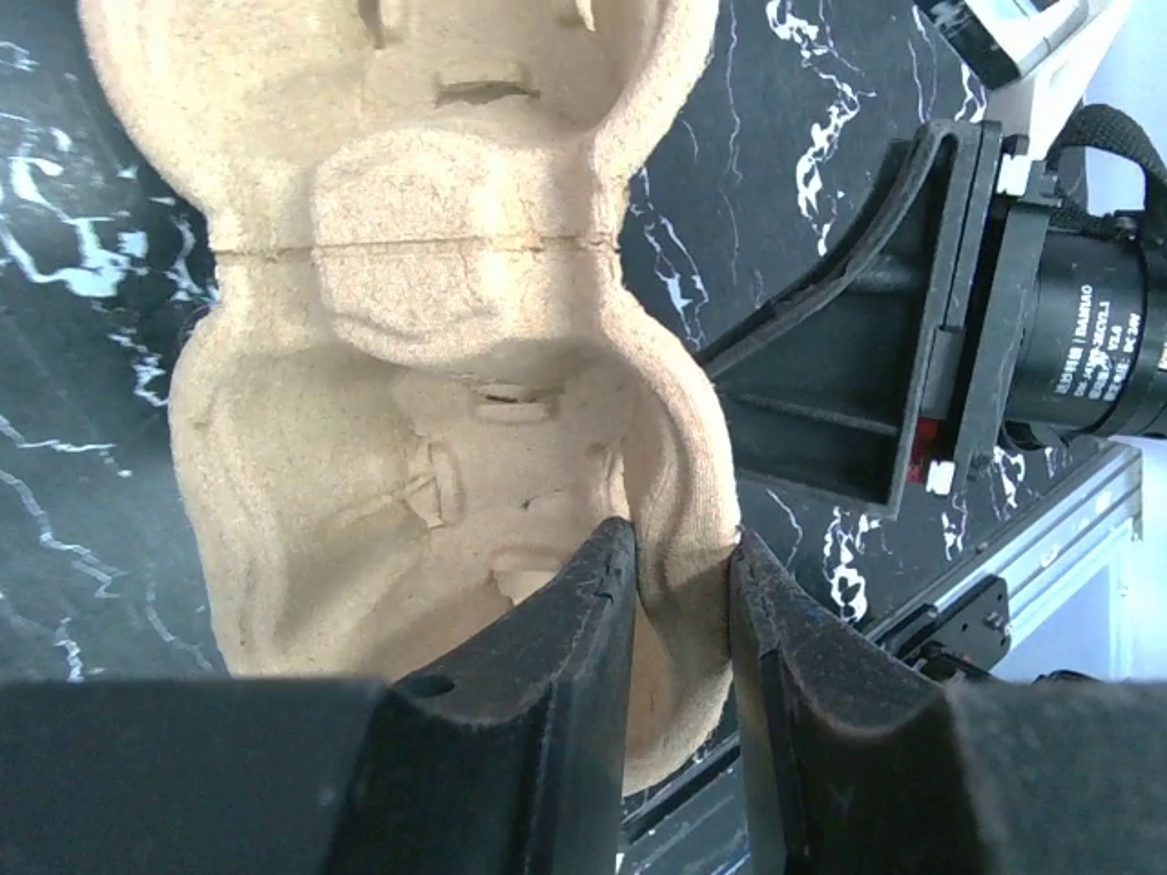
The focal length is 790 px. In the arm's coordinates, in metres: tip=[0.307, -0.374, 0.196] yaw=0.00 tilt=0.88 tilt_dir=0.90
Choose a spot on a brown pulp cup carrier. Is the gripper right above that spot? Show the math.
Brown pulp cup carrier: pixel (427, 329)
Where the gripper would land: (598, 500)
Error right in the image: about -0.041 m
Error up in the image: about 0.041 m
Image right, in the arm's axes = (cos(yaw), sin(yaw)) = (cos(0.00), sin(0.00)) = (1.000, 0.000)
Image up, in the arm's axes = (-sin(yaw), cos(yaw)) = (0.000, 1.000)
Move = error right * image right + error up * image up = -0.041 * (1.000, 0.000) + 0.041 * (0.000, 1.000) = (-0.041, 0.041) m
New position = tip + move = (0.307, -0.374) + (-0.041, 0.041) = (0.266, -0.333) m
Distance to move = sqrt((-0.041)^2 + 0.041^2) = 0.058 m
Lined up (within 0.02 m)? 0.058 >= 0.02, so no
